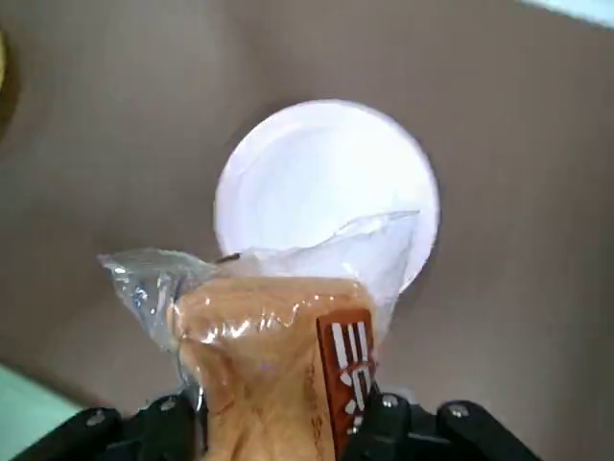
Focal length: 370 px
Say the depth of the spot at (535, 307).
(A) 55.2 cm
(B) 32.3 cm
B

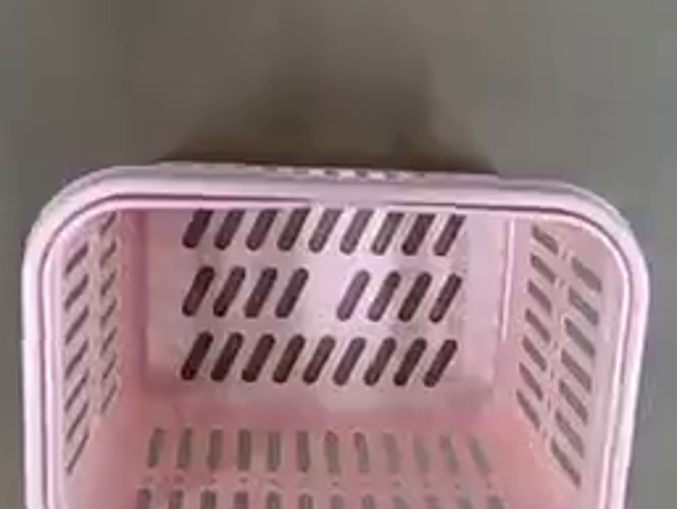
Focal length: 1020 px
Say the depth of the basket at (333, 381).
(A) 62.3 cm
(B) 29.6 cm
A

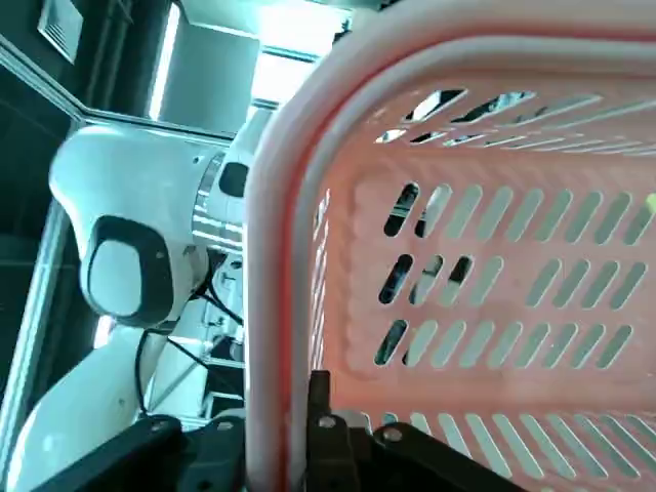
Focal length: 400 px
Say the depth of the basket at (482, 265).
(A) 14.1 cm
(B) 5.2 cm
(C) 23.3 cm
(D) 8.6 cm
C

